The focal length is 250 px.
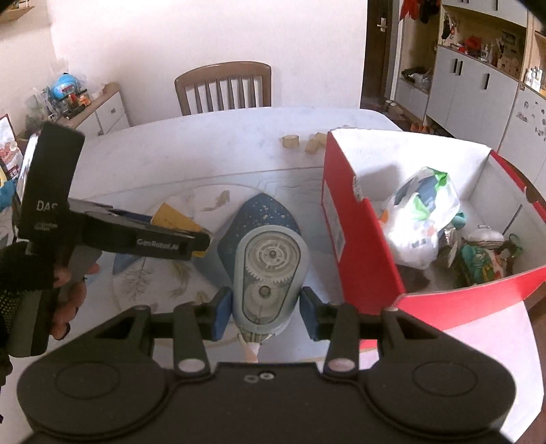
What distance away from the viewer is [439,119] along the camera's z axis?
6.141 feet

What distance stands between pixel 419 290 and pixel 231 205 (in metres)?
0.27

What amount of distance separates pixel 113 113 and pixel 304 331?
1.26 m

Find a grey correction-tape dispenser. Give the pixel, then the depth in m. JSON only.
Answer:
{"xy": [270, 277], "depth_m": 0.134}

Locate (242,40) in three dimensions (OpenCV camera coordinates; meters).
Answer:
(-0.119, -0.918, 0.948)

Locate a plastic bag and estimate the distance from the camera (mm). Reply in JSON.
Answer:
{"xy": [423, 219], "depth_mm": 204}

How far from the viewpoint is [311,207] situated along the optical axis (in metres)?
0.34

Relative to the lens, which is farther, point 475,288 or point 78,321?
point 78,321

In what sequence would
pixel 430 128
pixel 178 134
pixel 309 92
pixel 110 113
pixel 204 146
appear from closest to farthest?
pixel 204 146, pixel 178 134, pixel 110 113, pixel 309 92, pixel 430 128

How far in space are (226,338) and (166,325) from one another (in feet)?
0.51

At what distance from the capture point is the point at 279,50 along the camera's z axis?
39.72 inches

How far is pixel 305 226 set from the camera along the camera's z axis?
31.9 cm

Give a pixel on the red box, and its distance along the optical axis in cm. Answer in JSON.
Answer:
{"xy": [362, 260], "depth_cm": 19.6}

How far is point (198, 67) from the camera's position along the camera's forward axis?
1020 millimetres

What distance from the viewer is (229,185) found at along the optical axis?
1.258ft

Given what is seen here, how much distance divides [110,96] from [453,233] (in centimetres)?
134.8

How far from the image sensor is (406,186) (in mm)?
226

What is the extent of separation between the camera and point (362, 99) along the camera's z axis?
260.0 cm

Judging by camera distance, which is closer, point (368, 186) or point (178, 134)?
point (368, 186)

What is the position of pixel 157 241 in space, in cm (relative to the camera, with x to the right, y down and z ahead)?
(-7.8, 0.6, 16.8)
